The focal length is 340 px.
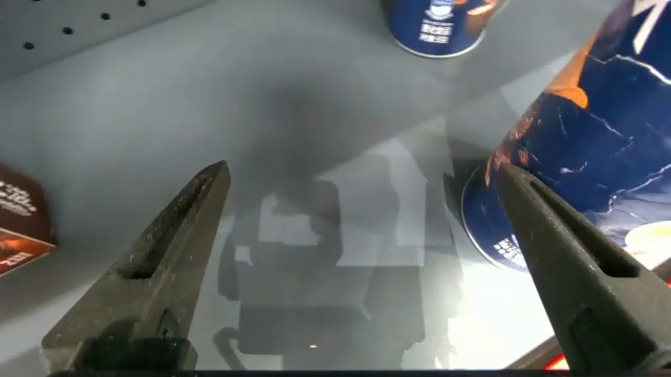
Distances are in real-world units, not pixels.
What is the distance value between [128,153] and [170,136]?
24 mm

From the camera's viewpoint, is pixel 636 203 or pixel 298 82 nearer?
pixel 636 203

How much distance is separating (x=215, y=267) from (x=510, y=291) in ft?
0.460

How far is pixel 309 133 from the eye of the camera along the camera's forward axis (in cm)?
19.1

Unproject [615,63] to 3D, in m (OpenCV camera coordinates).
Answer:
(0.068, -0.031, 0.081)

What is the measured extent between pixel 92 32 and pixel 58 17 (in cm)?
1.7

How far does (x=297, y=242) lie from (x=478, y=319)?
92mm

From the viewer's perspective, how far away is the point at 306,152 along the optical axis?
186 mm

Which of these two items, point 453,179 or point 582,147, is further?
point 453,179

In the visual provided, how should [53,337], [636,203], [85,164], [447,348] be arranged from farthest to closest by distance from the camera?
1. [85,164]
2. [447,348]
3. [636,203]
4. [53,337]

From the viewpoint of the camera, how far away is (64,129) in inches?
7.56

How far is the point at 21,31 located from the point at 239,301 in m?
0.200

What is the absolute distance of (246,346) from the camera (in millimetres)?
150

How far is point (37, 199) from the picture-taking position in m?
0.171

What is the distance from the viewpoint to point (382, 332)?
0.152m

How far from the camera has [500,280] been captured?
161 millimetres

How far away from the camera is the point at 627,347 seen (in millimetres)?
67

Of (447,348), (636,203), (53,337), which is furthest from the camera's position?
(447,348)

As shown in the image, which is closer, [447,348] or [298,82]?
[447,348]

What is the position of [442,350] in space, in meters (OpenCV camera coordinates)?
(0.048, 0.070, 0.150)

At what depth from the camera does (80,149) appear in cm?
18.7

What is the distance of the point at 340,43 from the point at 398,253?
13.7 cm

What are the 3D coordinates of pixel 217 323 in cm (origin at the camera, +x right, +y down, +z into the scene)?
(-5.3, 5.9, 15.4)
